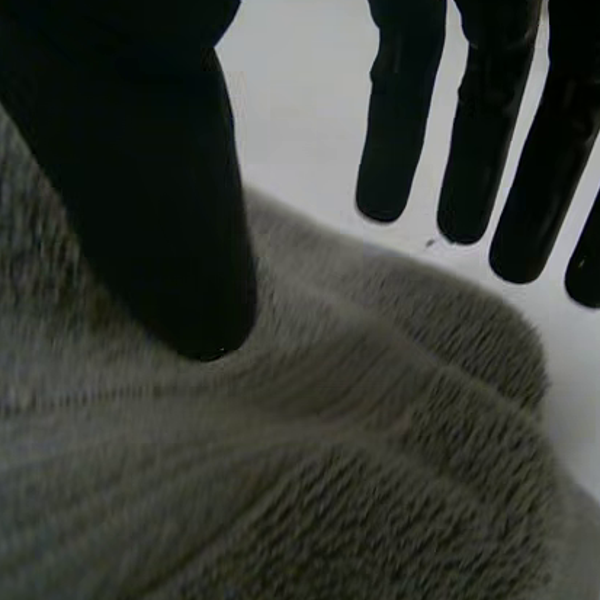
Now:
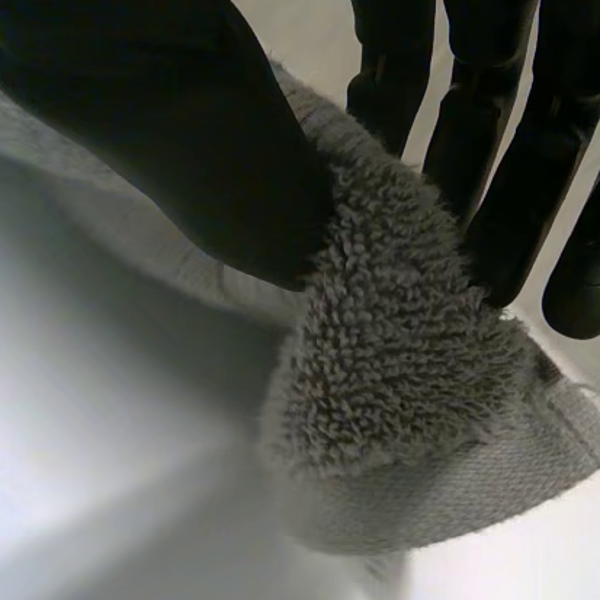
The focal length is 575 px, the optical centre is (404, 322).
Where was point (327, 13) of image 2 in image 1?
out of view
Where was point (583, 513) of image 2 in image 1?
out of view
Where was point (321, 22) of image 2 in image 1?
out of view
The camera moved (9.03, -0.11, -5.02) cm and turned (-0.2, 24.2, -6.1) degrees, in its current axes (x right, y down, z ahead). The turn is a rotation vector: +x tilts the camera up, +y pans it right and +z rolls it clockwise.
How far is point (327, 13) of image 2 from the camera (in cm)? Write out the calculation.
Match in image 1: out of view, so can't triangulate
Depth ≈ 70.6 cm
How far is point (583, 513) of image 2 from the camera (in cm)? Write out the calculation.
Match in image 1: out of view, so can't triangulate
Depth ≈ 46.4 cm
